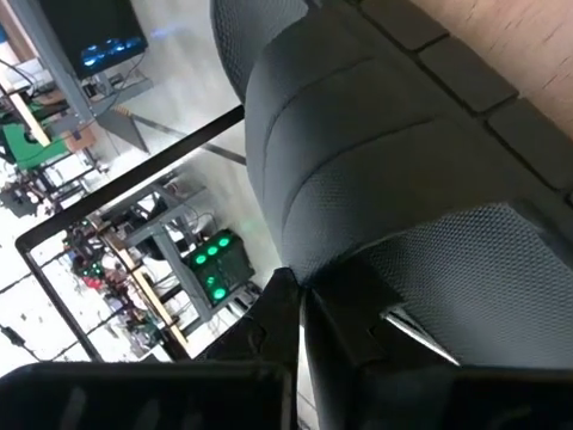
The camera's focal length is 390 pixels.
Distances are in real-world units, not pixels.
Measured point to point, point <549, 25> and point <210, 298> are 10.7 feet apart.
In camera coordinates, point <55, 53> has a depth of 7.0 feet.
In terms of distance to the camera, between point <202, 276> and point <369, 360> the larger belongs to point <202, 276>.
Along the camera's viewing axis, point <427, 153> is 0.3 feet out.
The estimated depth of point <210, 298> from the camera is 10.4 feet.
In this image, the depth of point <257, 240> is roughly 9.7 feet.
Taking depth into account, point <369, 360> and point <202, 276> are 10.2 feet apart.
